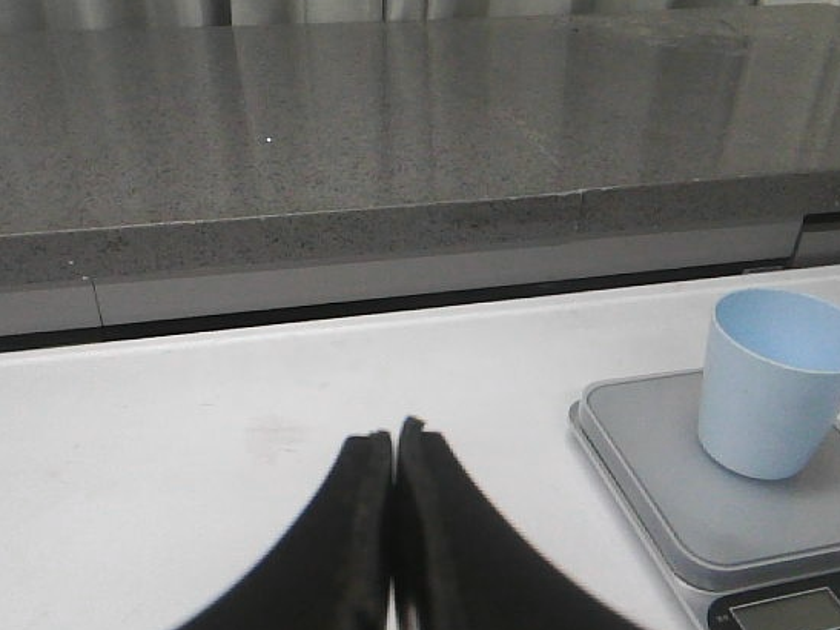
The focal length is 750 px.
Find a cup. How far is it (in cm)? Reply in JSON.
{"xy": [762, 361], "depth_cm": 36.0}
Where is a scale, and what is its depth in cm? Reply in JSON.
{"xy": [771, 564], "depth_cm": 36.5}
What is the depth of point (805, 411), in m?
0.37
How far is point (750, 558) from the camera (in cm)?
36.6
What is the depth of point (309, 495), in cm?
44.6
